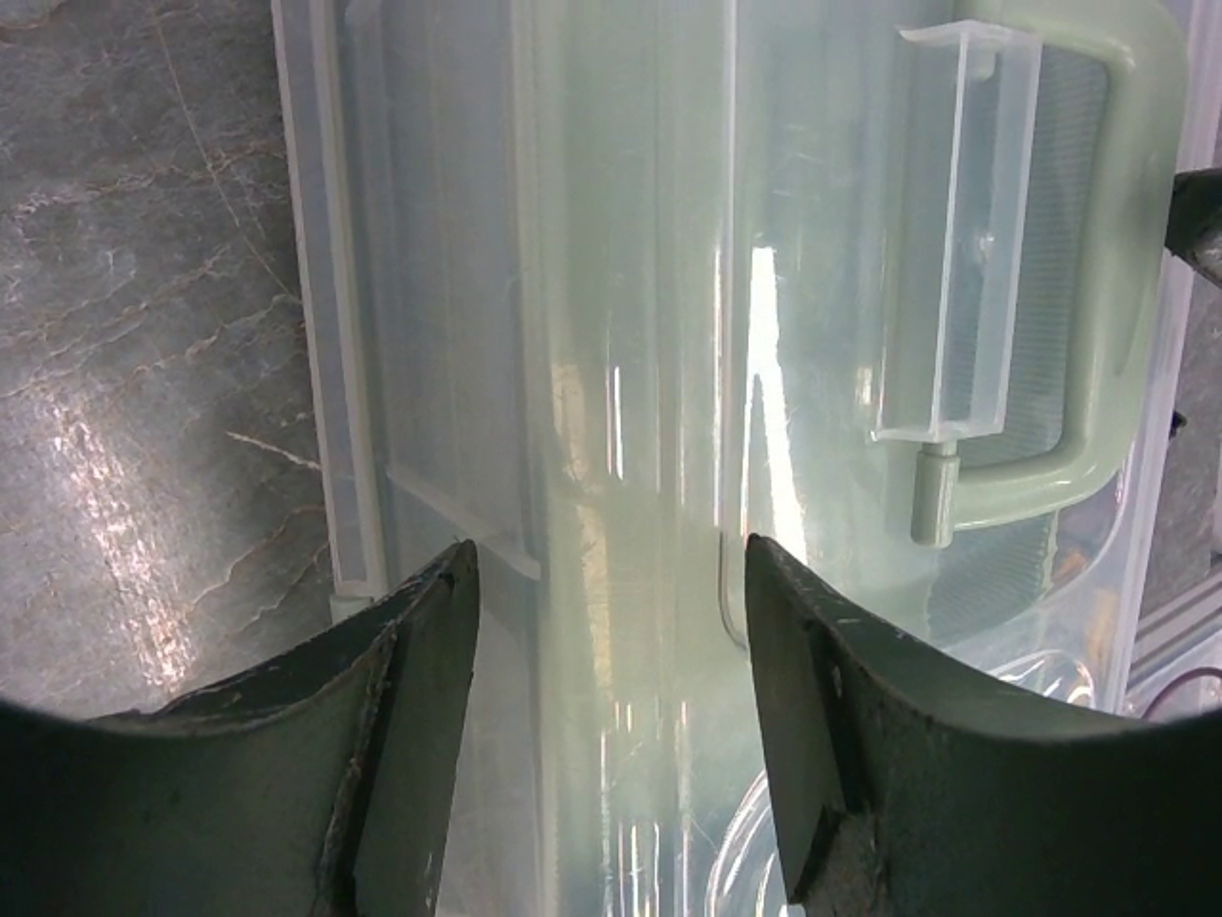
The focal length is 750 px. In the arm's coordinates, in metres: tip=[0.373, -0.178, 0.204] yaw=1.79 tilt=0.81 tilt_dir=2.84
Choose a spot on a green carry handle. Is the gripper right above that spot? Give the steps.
Green carry handle: pixel (1087, 249)
Where the gripper would land: (612, 559)
Offset right in the picture ~ 0.095 m
Offset up in the picture ~ 0.062 m
Picture right, in the arm's axes = (cos(yaw), sin(yaw)) = (cos(1.79), sin(1.79)) = (-0.217, 0.976)
Picture up, in the arm's axes = (-sin(yaw), cos(yaw)) = (-0.976, -0.217)
Move = offset right * picture right + offset up * picture up = 0.095 * (-0.217, 0.976) + 0.062 * (-0.976, -0.217) = (-0.081, 0.079) m
New position = tip + move = (0.373, -0.178) + (-0.081, 0.079) = (0.292, -0.099) m
Distance to move = sqrt((-0.081)**2 + 0.079**2) = 0.113 m
Lined up (within 0.02 m)? 0.113 >= 0.02, so no
